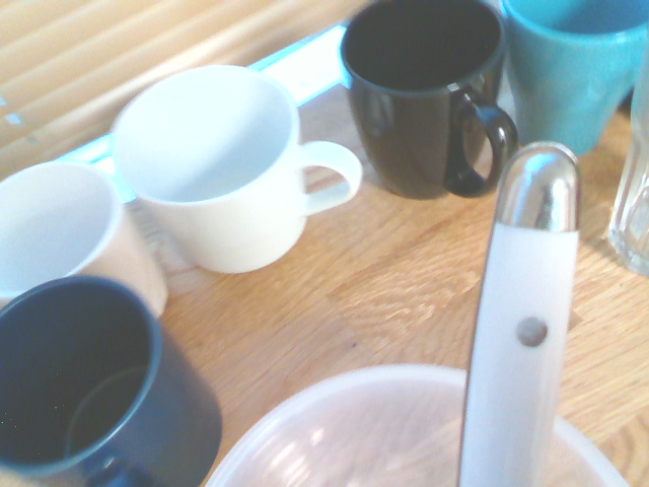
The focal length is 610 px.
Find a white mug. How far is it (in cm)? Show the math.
Position in the image: (208, 151)
Endpoints: (163, 80), (298, 237)
Apparent span = √((298 − 163)² + (237 − 80)²) = 207 px
Physical span ≈ 11.8 cm
Distance from the camera = focal length × physical span ÷ apparent span = 610 × 11.8 ÷ 207 = 34.8 cm
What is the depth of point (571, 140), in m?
0.37
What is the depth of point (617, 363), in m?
0.30
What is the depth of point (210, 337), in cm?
34.0
